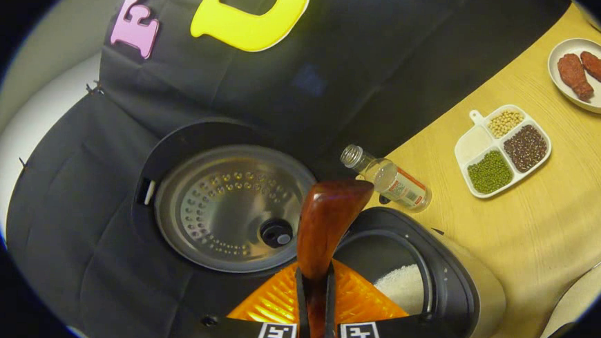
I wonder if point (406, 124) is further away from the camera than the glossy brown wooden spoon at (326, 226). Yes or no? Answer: Yes.
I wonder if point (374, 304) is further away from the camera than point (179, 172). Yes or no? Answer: No.
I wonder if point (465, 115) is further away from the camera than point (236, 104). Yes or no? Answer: No.
